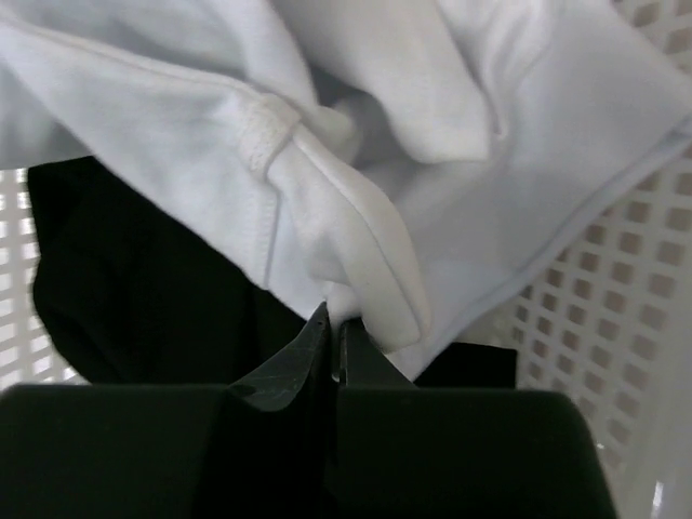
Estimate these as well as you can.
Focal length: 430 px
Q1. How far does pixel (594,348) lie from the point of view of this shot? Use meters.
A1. 0.154 m

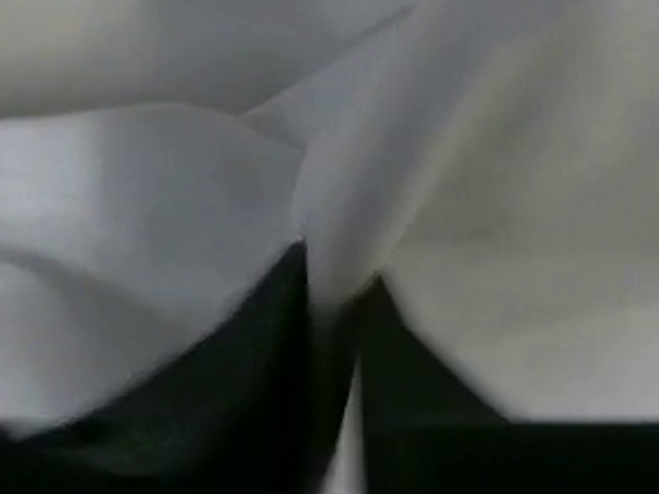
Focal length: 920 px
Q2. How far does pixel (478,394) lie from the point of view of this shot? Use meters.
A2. 0.088 m

